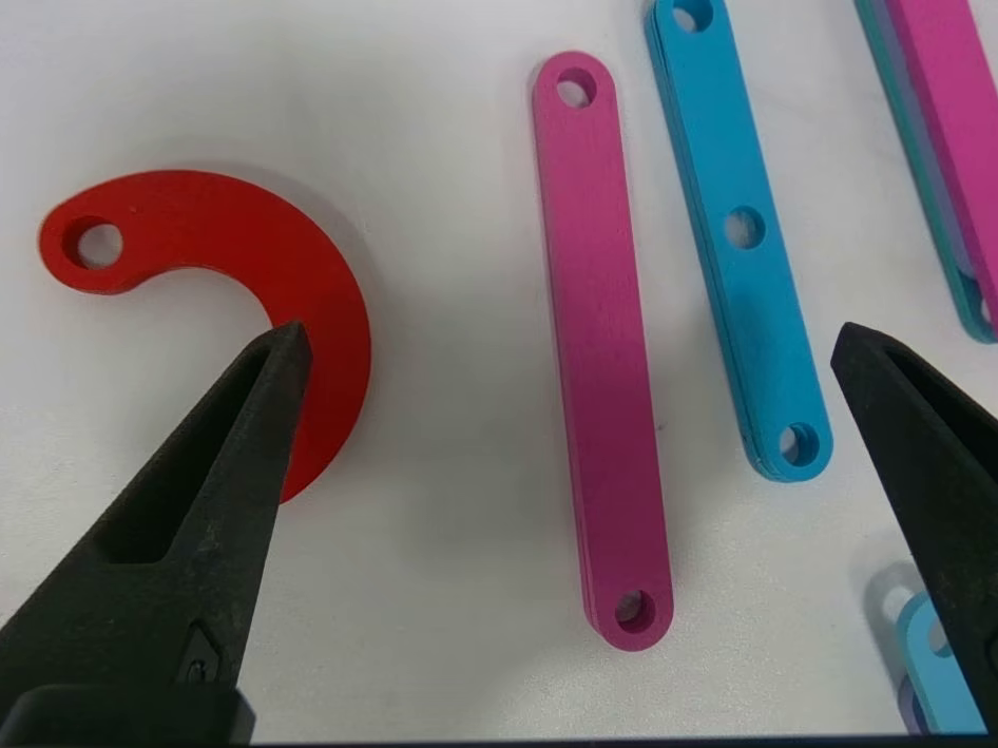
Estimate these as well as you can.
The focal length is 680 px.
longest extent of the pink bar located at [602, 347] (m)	0.13
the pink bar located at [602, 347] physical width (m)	0.02
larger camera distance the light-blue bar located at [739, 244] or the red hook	light-blue bar
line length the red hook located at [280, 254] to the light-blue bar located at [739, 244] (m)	0.10
